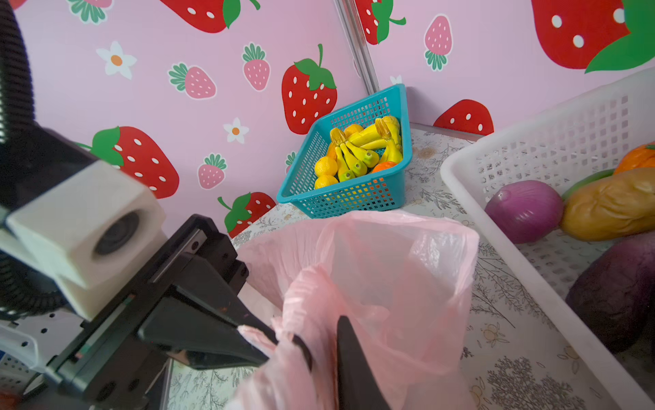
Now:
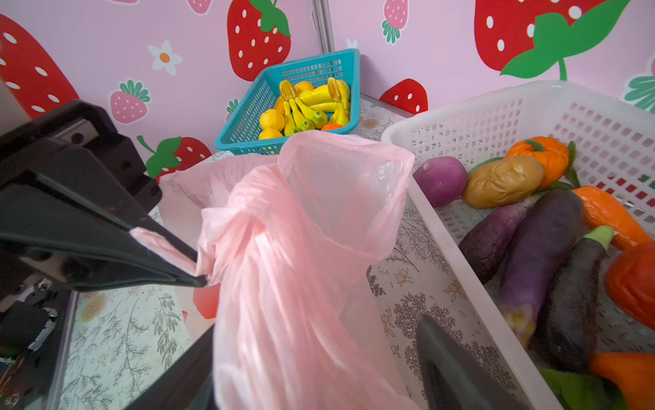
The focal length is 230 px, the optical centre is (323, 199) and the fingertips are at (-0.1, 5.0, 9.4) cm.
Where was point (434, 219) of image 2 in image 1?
[522, 263]
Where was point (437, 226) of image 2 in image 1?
[528, 273]
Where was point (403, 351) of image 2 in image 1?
out of view
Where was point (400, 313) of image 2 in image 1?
[497, 385]
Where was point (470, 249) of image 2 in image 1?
[587, 300]
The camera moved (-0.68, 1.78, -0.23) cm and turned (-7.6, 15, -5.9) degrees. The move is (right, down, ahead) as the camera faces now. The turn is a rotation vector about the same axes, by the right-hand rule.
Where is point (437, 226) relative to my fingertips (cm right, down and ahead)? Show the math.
Match in image 1: (528, 273)
Lens distortion: small
Without the rotation = (528, 273) rotated by (7.6, -15, 5.9) degrees = (429, 245)
Shift in y = 245 - 226 = 19 px
Pixels from centre = 245 - 199 = 46 px
Depth = (focal length * move down - pixels from centre * move ahead) / shift = (230 * 1.78 - 46 * (-0.23)) / 19 = (409.4 - (-10.58)) / 19 = 419.98 / 19 = 22.1 cm
Right of the camera ≈ 11.0 cm
Down from the camera ≈ 2.4 cm
From the fingertips = (right, down, depth) - fingertips = (11.0, 2.4, 22.1) - (-0.1, 5.0, 9.4) = (11.1, -2.6, 12.7) cm
If I closed now, would that point be between the fingertips? no
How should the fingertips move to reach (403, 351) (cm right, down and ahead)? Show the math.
Match in image 1: out of view, so can't triangulate
Depth ≈ 24.7 cm
Right of the camera ≈ 8.7 cm
Down from the camera ≈ 15.3 cm
From the fingertips = (right, down, depth) - fingertips = (8.7, 15.3, 24.7) - (-0.1, 5.0, 9.4) = (8.8, 10.3, 15.3) cm
If I closed now, would that point be between the fingertips? no
